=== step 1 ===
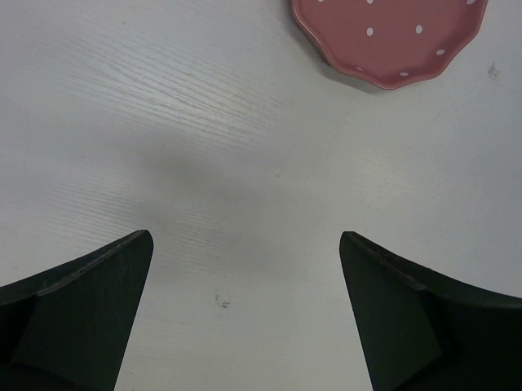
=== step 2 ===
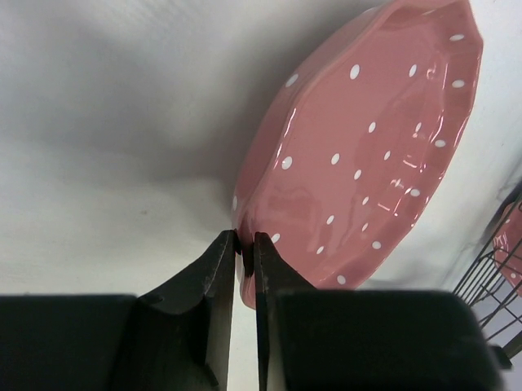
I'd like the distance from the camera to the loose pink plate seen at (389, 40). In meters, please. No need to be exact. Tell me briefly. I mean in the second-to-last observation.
About 0.27 m from the camera.
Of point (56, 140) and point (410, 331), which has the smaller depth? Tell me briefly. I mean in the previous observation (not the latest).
Point (410, 331) is closest.
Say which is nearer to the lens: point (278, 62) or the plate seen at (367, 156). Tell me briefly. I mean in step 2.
Pretty sure it's point (278, 62).
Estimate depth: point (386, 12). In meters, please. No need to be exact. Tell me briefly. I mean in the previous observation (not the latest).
Close to 0.27 m.
